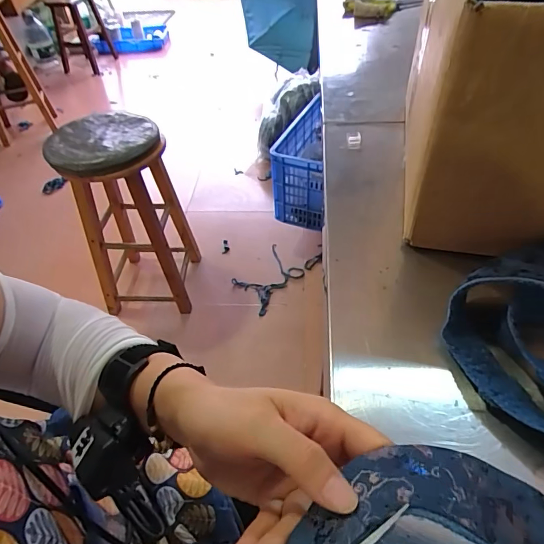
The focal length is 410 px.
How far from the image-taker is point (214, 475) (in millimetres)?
232

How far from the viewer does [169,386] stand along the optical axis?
0.832 feet

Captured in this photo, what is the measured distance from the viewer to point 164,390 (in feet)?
0.837

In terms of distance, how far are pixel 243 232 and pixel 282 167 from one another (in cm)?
46.4

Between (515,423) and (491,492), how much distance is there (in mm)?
112

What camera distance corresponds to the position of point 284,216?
148.4cm

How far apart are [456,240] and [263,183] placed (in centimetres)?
171.8

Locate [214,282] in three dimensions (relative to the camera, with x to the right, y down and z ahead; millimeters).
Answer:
(-218, 40, 1534)

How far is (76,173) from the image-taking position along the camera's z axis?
1.006 meters

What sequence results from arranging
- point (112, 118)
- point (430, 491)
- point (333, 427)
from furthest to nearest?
1. point (112, 118)
2. point (333, 427)
3. point (430, 491)

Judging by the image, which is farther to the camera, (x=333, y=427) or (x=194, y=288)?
(x=194, y=288)

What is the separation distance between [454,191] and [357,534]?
27.9 cm

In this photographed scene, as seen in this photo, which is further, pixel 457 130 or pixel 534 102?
pixel 457 130

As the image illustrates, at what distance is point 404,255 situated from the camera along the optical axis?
39.5 centimetres

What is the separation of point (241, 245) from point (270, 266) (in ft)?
0.567

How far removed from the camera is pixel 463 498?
0.174 m

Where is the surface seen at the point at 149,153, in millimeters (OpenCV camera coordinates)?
(-318, -308, 1054)

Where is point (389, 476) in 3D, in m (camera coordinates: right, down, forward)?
(0.053, 0.092, 0.183)

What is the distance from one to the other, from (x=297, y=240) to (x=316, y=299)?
31.1cm

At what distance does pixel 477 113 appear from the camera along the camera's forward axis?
0.962 ft

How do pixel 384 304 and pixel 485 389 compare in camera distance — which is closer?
pixel 485 389

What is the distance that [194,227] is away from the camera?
5.791 ft

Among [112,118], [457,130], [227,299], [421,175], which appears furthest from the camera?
[227,299]
